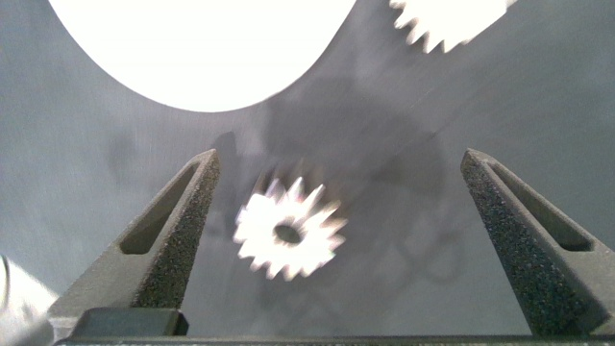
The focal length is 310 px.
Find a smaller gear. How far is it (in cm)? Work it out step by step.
Position in the image: (286, 229)
Opposite edges: (253, 193), (323, 263)
Size in the image = √((323 − 253)² + (263 − 193)²) = 99 px
Real size ≈ 4.9 cm
Distance = focal length × real size / size in the image = 310 × 4.9 / 99 = 15.3 cm
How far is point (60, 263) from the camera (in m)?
0.186
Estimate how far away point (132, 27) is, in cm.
13.5
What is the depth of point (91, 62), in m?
0.146
